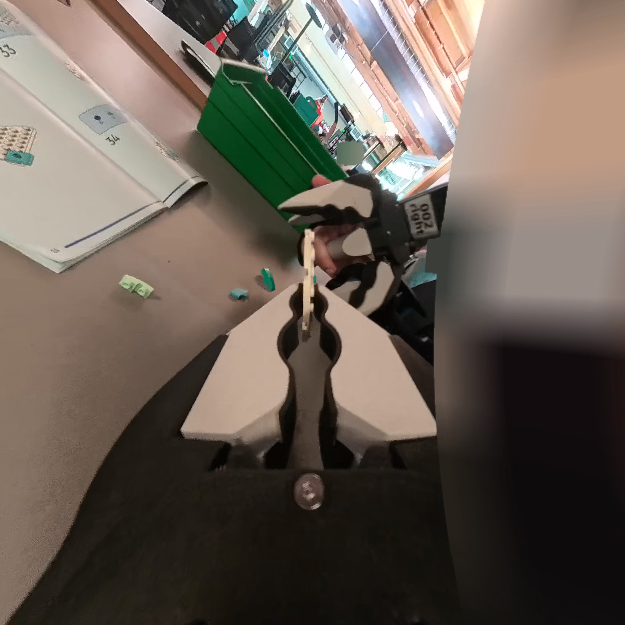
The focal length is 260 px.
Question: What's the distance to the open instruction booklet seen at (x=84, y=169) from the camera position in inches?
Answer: 7.2 inches.

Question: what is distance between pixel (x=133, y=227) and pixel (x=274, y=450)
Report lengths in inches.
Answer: 7.3 inches.

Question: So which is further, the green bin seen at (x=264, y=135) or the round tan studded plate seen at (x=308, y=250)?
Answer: The green bin.

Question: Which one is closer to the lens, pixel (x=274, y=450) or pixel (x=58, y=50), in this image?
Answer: Pixel (x=274, y=450).

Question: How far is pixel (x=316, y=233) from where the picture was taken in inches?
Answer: 10.7 inches.

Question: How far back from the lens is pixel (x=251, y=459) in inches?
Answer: 2.3 inches.

